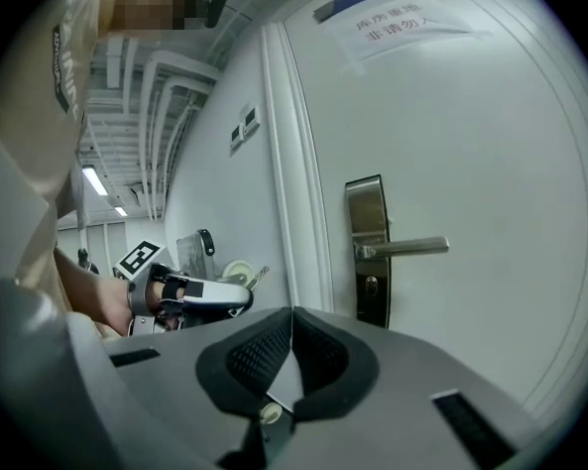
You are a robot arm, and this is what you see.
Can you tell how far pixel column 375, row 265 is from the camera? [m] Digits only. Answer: 0.26
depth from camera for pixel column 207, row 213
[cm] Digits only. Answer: 82
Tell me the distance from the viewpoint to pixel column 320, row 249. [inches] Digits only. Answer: 13
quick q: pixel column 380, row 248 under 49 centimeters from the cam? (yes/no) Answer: Yes.
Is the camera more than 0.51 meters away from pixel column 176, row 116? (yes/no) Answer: Yes.
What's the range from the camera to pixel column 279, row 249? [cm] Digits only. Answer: 43
